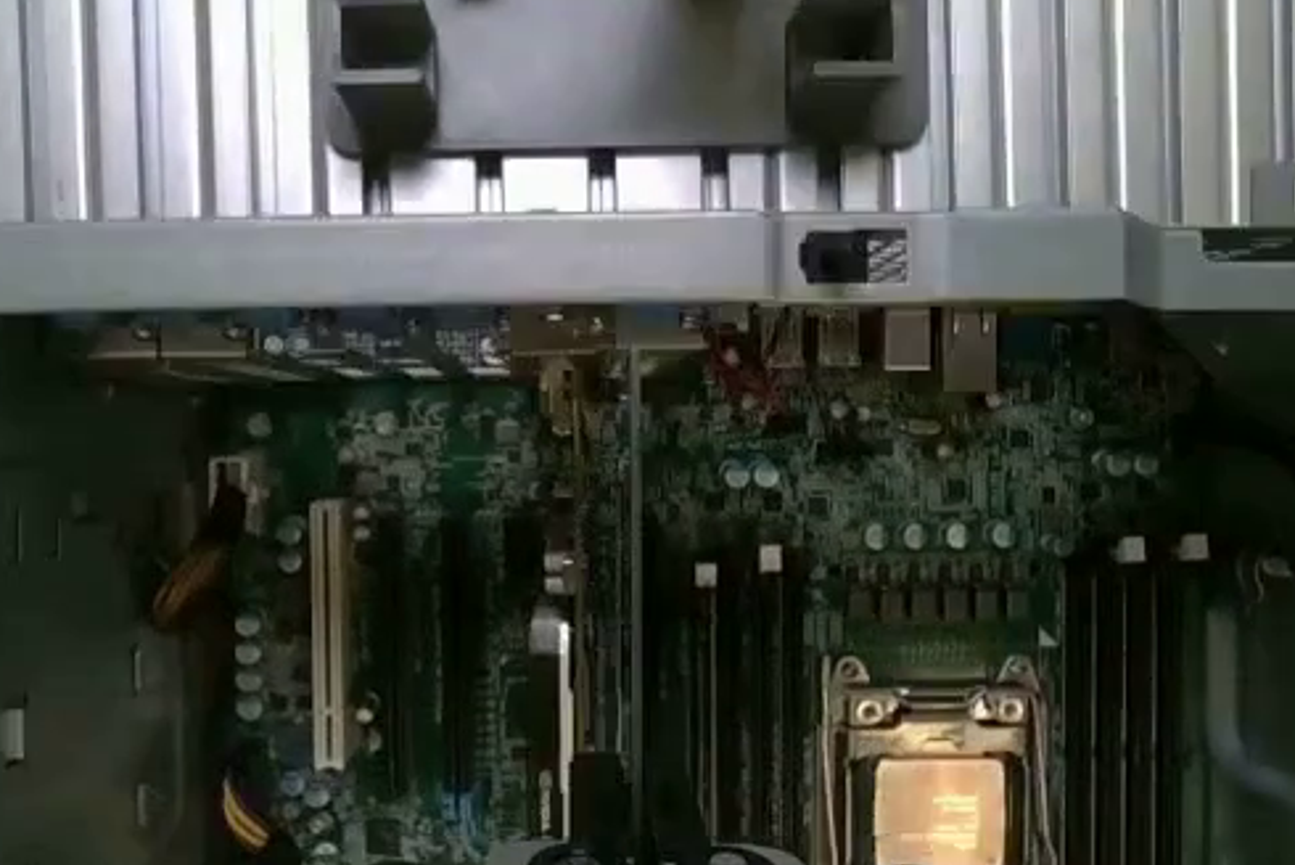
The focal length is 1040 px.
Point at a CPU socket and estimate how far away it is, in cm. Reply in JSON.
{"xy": [936, 810], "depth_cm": 33.8}
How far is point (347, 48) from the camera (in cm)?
32.8
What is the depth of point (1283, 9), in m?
0.362
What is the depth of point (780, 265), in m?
0.191
